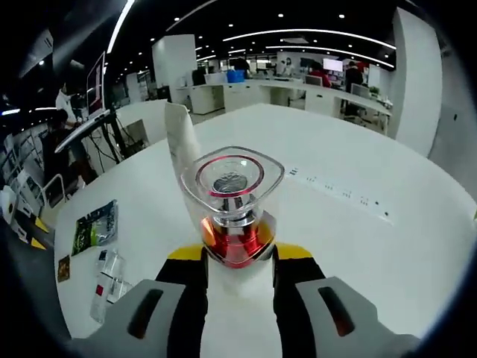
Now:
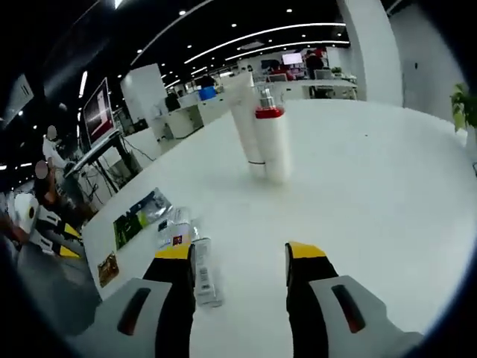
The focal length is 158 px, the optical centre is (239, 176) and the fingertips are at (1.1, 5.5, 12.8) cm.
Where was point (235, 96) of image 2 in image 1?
[171, 130]
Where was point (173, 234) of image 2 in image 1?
[99, 279]
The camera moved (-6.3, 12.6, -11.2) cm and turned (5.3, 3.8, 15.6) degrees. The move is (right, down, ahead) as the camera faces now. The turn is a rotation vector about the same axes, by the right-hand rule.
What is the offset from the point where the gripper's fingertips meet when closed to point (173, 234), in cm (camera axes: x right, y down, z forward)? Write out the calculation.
In image 1: (99, 279)
Lens distortion: too large to triangulate
Estimated depth ≈ 19.3 cm
Right of the camera ≈ -9.1 cm
Down from the camera ≈ 8.0 cm
Offset = (right, down, depth) − fingertips = (-9.1, 8.0, 19.3) − (1.1, 5.5, 12.8) = (-10.2, 2.5, 6.5) cm
If I closed now, would that point be between the fingertips? no
